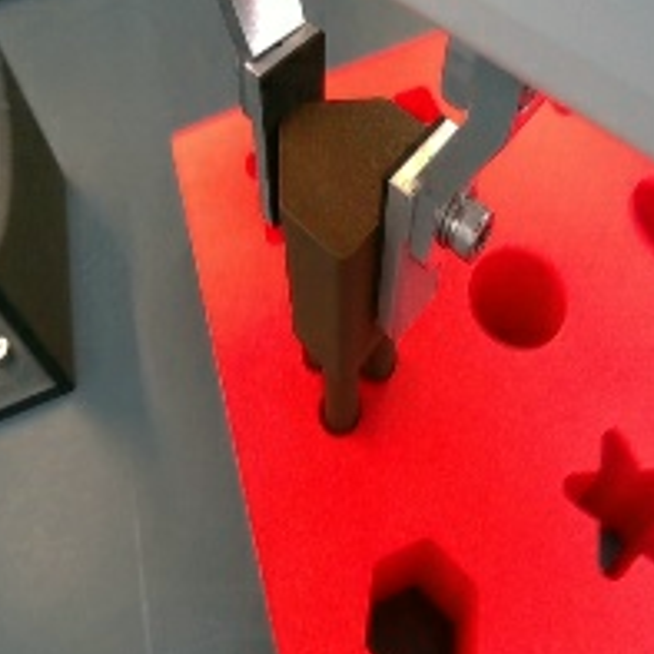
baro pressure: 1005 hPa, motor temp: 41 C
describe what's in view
A gripper's two metal fingers hold a brown pronged part at small holes in a red board with other shaped cutouts, on a grey surface.
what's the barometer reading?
1005 hPa
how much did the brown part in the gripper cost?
Can't tell the part's cost from a photo.
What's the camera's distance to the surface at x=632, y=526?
0.185 m.
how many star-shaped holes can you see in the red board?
just one
